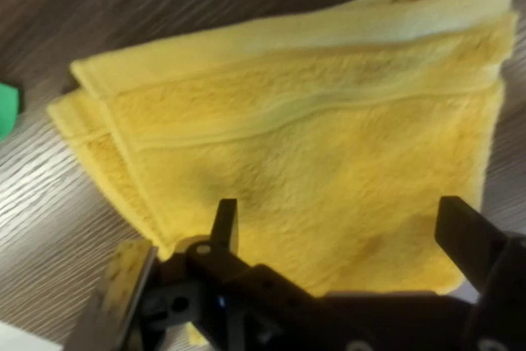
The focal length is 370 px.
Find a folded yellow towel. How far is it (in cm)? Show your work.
Position in the image: (308, 135)
Opposite edges: (66, 142), (492, 142)
Size in pixels = 492 - 66 = 426 px
Physical size ≈ 17.9 cm
Distance = focal length × physical size / size in pixels = 370 × 17.9 / 426 = 15.5 cm
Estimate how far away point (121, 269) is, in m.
0.104
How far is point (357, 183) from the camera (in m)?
0.167
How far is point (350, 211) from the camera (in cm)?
17.5
